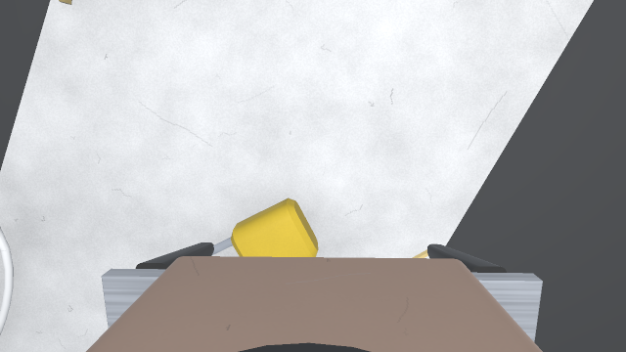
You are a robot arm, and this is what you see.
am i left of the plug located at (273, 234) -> no
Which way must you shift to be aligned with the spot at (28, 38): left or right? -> left
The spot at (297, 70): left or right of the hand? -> left
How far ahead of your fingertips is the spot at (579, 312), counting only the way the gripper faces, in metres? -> around 0.036 metres
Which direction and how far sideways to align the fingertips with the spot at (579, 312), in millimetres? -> 148 millimetres to the right
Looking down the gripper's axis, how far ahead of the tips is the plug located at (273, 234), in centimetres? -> around 0.7 centimetres
